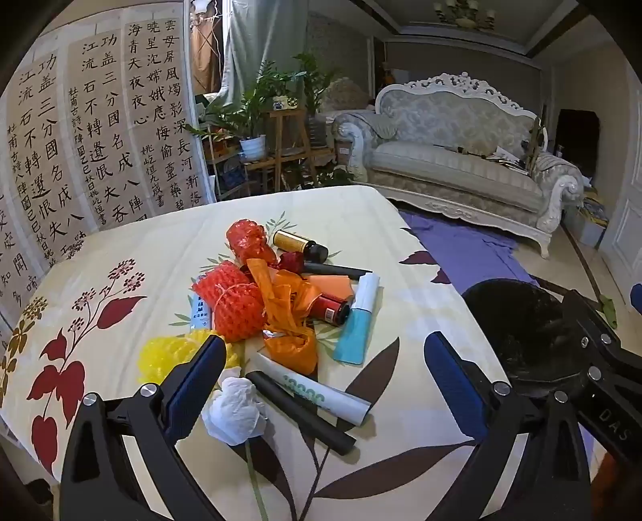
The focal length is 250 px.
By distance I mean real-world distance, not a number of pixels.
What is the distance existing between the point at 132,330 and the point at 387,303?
275 mm

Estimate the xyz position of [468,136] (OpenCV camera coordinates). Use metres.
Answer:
(1.212, -1.118, 1.595)

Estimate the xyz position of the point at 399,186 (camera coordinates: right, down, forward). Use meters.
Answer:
(0.532, -0.583, 1.619)

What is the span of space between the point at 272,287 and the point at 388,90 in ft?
8.233

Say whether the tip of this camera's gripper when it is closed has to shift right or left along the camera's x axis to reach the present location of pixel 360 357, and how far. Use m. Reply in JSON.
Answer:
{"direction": "right", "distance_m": 0.028}

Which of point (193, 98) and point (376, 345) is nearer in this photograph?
point (376, 345)

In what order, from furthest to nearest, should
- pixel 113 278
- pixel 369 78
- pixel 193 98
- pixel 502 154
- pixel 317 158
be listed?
1. pixel 369 78
2. pixel 317 158
3. pixel 502 154
4. pixel 193 98
5. pixel 113 278

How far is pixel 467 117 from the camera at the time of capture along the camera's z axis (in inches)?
60.56

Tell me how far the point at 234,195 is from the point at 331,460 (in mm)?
1676

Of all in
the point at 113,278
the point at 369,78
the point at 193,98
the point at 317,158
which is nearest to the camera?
the point at 113,278

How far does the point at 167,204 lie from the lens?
969 mm

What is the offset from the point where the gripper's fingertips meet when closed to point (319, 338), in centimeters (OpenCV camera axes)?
(-0.4, 2.4, 7.2)

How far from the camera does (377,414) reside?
0.484 feet

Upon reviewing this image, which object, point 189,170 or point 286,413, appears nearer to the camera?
point 286,413

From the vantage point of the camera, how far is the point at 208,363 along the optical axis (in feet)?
0.283

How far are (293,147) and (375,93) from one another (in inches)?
154.91

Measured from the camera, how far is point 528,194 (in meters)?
1.108

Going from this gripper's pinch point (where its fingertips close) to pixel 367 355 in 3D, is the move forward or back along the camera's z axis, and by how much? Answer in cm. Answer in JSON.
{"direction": "forward", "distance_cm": 5.6}

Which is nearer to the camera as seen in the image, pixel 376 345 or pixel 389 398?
pixel 389 398

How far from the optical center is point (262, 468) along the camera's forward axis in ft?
0.385

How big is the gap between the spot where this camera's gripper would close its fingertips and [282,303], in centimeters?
5.4

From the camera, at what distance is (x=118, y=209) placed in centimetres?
75.0

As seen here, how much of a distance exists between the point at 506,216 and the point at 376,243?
5.092ft

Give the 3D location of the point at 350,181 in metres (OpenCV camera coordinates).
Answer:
(0.176, -0.607, 1.628)

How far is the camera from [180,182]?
992mm

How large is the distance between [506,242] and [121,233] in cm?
196.3

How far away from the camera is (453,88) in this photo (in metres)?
1.553
